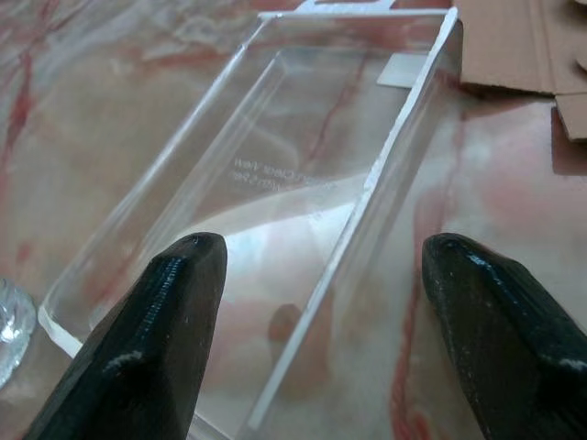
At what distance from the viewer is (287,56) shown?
0.19m

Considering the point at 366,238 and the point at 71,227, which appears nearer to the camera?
the point at 366,238

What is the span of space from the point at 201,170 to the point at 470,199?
0.355 ft

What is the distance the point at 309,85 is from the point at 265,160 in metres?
0.04

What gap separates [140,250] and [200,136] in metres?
0.06

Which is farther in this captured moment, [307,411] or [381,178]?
[381,178]

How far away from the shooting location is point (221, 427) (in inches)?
4.08

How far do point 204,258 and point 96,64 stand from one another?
24.8 centimetres

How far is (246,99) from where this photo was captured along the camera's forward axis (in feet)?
0.59

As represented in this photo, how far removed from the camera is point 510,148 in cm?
12.0

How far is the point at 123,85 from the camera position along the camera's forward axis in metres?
0.23

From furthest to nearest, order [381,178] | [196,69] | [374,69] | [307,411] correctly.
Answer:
[196,69]
[374,69]
[381,178]
[307,411]

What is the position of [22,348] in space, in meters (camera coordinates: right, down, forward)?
(-0.106, 0.050, 0.145)

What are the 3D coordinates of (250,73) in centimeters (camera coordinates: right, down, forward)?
(-2.3, -7.5, 19.0)

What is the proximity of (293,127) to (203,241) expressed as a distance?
0.263ft

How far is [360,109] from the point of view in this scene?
0.495 ft

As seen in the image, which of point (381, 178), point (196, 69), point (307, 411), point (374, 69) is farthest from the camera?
point (196, 69)

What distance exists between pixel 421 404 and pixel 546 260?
50mm

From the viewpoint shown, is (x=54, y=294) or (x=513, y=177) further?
(x=54, y=294)

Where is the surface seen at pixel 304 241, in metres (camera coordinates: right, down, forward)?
(0.003, 0.007, 0.127)

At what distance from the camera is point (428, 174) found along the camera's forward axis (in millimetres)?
125

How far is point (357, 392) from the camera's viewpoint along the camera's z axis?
0.323ft

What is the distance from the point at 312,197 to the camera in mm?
136
